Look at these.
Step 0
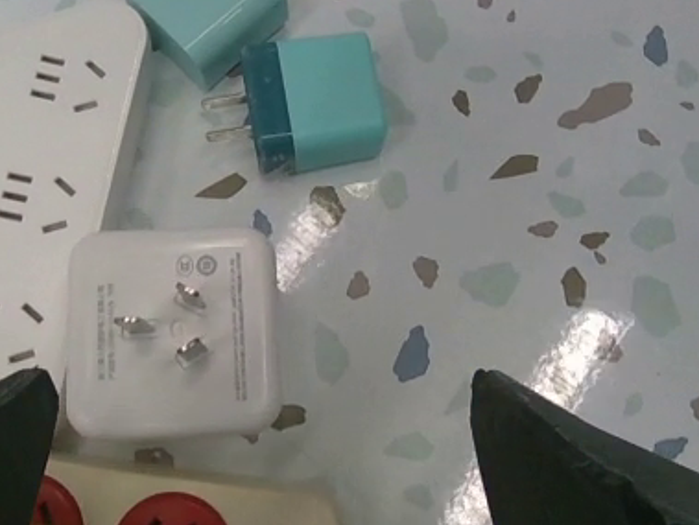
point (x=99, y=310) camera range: 19 centimetres
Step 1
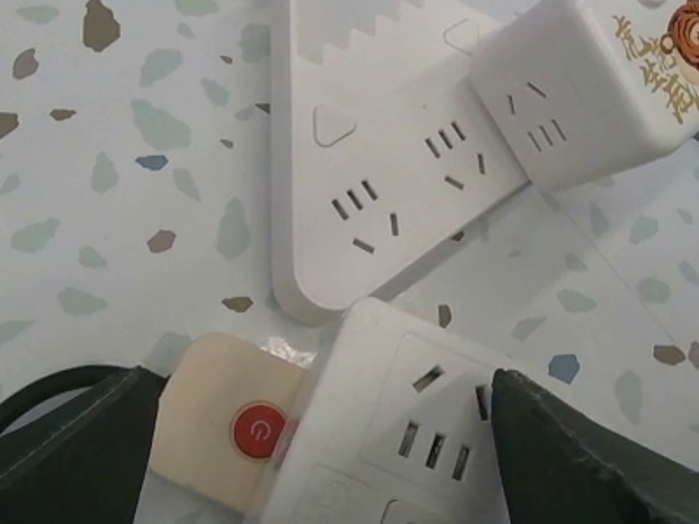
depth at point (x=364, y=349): 15 centimetres
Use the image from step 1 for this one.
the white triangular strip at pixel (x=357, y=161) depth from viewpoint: 23 centimetres
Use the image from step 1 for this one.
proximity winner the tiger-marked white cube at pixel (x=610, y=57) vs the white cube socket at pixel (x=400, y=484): The white cube socket
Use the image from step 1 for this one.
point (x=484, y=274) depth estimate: 26 centimetres
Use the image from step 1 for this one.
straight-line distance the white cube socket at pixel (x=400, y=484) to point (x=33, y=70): 21 centimetres
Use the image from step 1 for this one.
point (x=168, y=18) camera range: 28 centimetres
